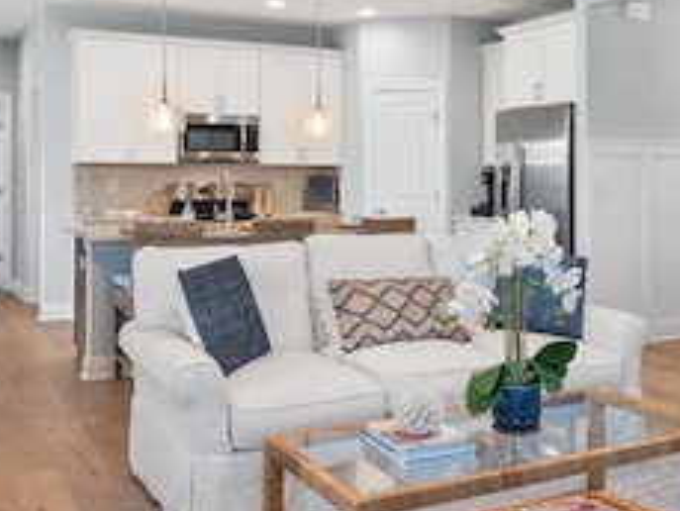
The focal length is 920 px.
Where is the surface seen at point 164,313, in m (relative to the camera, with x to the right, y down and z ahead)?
(-0.64, 0.20, 3.59)

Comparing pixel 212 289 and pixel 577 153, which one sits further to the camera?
pixel 577 153

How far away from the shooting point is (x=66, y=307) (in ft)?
25.2

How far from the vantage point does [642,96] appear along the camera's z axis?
6301mm

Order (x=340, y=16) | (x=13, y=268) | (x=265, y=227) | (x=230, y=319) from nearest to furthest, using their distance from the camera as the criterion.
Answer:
(x=230, y=319)
(x=265, y=227)
(x=340, y=16)
(x=13, y=268)

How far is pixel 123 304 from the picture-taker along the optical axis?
210 inches

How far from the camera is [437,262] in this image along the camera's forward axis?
13.6 ft

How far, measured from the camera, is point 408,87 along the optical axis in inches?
316

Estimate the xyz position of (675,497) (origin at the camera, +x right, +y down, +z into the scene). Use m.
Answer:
(1.24, 0.87, 3.40)

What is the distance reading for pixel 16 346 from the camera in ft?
21.8

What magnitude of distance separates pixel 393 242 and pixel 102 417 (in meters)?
1.72

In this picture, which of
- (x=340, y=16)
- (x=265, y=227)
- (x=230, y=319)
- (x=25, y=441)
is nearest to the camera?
(x=230, y=319)

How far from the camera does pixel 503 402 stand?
265cm

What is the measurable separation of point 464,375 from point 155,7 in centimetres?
541

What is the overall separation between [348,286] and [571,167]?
2.96 meters

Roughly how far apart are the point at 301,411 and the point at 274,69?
18.4 feet

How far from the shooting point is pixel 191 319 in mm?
3396

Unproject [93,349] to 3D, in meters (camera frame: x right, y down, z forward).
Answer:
(-1.39, 0.51, 5.57)

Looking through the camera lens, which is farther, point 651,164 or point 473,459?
point 651,164

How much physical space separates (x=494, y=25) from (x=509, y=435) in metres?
6.10

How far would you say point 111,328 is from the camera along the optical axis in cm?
560

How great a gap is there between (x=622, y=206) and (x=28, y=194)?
5477 mm

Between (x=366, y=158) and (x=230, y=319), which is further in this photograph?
(x=366, y=158)
